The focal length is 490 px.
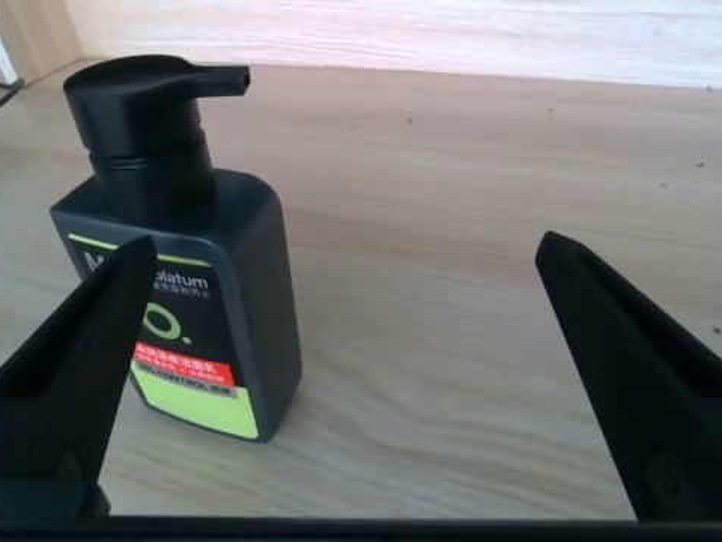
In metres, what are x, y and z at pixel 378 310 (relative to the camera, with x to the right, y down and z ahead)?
(0.008, 0.020, 0.251)

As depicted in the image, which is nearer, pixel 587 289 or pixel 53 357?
pixel 53 357

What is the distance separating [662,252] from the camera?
0.923ft

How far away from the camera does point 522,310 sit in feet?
0.82

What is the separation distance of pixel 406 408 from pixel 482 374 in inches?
1.49

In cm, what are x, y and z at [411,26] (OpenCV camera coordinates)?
(4.5, -22.2, 45.9)

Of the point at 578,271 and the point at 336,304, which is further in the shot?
the point at 336,304

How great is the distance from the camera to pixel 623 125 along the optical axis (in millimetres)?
388

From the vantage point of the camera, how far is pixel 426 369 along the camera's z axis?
0.733 feet

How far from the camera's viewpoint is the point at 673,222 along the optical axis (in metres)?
0.30

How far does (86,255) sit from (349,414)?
0.390 ft

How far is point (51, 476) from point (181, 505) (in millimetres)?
122

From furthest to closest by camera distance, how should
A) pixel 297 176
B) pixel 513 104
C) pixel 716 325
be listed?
pixel 513 104 > pixel 297 176 > pixel 716 325

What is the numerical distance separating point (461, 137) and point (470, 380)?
221 mm

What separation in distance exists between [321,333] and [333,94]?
0.930ft

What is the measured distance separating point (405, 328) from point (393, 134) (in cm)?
19.9

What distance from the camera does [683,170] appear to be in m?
0.34

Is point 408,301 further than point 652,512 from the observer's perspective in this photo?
Yes

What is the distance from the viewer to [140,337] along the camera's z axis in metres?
0.17

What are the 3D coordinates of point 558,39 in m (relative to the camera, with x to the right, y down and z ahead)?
(0.165, -0.194, 0.436)

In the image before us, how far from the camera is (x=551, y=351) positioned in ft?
0.76

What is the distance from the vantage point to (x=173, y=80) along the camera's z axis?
115 mm

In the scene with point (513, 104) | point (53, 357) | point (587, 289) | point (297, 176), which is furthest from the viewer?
point (513, 104)
